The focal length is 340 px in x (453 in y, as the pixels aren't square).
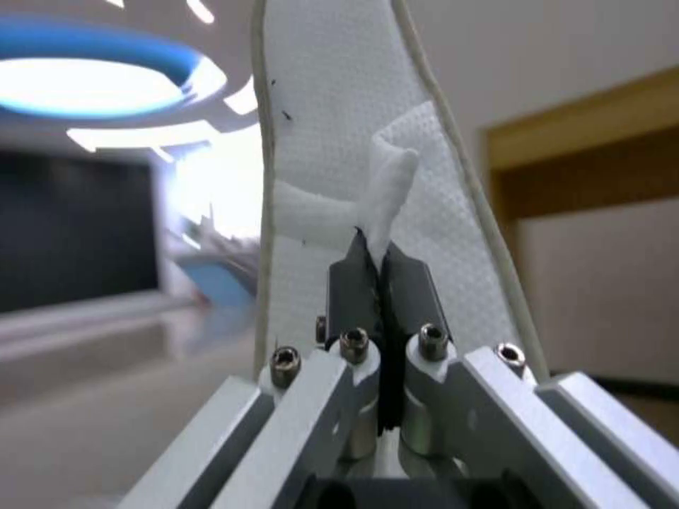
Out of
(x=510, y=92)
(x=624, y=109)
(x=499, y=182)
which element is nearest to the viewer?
(x=624, y=109)

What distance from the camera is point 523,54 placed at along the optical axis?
1.42 m

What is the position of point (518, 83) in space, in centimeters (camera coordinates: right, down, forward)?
(75.9, -54.7, 143.4)

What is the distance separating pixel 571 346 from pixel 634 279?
285 mm

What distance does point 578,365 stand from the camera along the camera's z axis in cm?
136.4

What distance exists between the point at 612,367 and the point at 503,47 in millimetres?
1064

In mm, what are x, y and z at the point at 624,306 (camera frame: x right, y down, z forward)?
(1077, 143, 1275)

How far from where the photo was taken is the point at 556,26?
1.34m

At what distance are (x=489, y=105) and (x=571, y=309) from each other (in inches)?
28.91

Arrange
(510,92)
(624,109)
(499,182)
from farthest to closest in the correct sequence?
(510,92)
(499,182)
(624,109)

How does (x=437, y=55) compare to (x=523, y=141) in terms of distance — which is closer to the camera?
(x=523, y=141)

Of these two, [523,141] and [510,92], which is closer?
[523,141]

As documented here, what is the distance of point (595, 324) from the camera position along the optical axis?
52.35 inches

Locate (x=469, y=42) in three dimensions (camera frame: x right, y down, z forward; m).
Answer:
(0.594, -0.731, 1.545)

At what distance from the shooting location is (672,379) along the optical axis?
3.935 feet

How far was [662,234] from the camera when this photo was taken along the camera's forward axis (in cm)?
120.7

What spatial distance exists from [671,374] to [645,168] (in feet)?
2.12

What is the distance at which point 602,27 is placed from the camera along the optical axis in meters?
1.26

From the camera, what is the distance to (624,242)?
127.0 cm

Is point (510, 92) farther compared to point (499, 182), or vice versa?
point (510, 92)

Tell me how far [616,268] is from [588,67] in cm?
58.6

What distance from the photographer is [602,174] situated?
0.99 meters

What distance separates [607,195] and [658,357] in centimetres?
52.7
